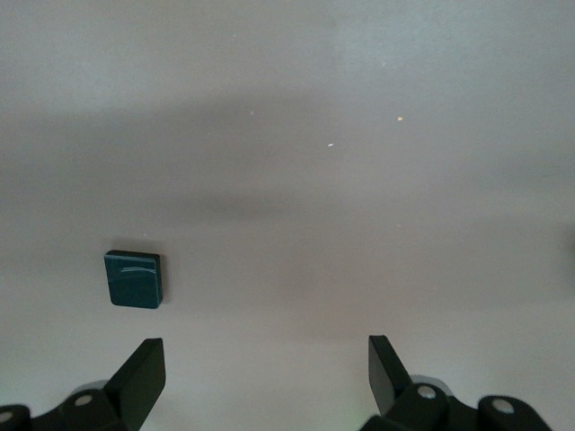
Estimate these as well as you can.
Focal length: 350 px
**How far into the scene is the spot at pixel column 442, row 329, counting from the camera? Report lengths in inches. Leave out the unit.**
19.8

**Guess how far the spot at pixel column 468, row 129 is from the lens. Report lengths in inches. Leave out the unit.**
15.6

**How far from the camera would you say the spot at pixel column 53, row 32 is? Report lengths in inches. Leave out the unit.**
15.1

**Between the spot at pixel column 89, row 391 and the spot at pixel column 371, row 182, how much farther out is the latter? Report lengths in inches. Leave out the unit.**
12.6

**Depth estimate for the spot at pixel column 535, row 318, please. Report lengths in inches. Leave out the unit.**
19.2

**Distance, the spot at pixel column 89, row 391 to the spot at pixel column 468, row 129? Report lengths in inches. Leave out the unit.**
16.7

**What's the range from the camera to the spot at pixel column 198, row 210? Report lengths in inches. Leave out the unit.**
17.9

